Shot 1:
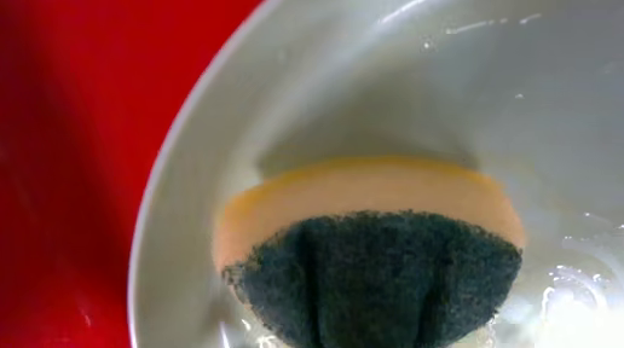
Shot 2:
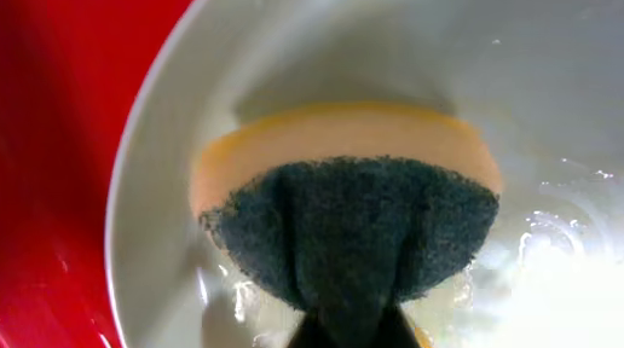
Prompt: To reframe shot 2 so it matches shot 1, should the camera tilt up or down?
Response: Up

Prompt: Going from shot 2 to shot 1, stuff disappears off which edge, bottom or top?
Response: Bottom

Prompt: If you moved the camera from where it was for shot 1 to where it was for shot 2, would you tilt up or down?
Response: Down

